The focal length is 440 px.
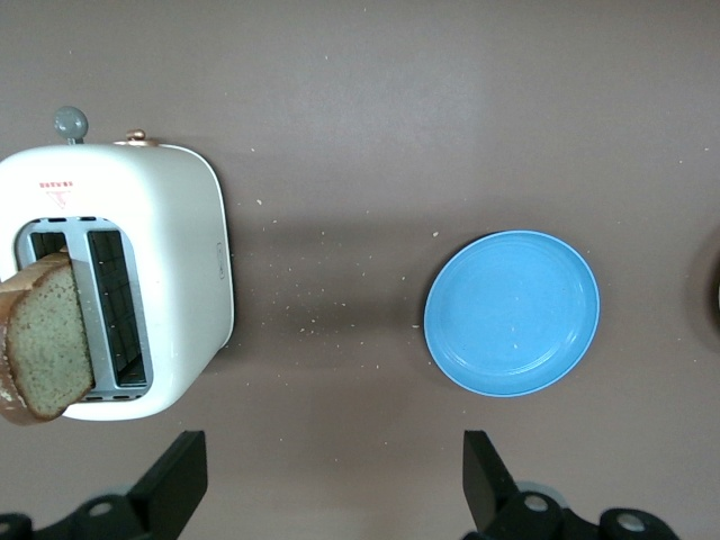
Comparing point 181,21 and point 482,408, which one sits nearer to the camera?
point 181,21

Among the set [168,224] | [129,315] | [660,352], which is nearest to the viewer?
[168,224]

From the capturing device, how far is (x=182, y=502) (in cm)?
13.2

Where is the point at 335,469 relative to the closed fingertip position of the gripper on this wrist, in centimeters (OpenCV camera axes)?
(-2.6, 19.0, 39.9)

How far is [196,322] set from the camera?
378 mm

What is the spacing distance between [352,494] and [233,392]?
0.21 metres

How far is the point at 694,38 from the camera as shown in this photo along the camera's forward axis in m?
0.44

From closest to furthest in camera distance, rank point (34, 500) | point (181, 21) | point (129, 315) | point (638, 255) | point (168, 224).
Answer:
point (168, 224), point (129, 315), point (181, 21), point (638, 255), point (34, 500)

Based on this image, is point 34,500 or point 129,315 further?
point 34,500

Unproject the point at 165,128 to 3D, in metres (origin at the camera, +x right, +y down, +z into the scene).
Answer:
(-0.207, -0.153, 0.453)

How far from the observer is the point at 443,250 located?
1.614 feet

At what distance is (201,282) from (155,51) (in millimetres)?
244

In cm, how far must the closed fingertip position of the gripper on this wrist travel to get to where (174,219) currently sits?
25.0

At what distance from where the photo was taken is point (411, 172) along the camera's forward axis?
46.9 cm

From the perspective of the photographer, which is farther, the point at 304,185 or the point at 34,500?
the point at 34,500

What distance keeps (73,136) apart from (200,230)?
119 millimetres

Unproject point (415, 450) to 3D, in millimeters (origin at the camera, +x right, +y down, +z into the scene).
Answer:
(67, 226, 558)

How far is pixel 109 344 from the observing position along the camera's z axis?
347 millimetres

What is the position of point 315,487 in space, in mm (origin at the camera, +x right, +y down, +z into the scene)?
(-63, 280, 570)

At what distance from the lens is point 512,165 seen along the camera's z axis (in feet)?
1.54

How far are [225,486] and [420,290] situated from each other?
1.191 ft

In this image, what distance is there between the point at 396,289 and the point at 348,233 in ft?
0.28

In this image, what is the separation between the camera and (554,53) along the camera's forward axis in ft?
1.45

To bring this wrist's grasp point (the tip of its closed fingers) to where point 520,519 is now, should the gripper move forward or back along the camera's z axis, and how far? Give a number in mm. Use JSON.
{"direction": "back", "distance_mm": 66}

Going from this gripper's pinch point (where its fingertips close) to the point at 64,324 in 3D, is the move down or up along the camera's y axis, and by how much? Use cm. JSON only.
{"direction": "up", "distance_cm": 2.6}

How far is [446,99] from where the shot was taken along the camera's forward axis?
0.45m

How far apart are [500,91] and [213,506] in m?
0.62
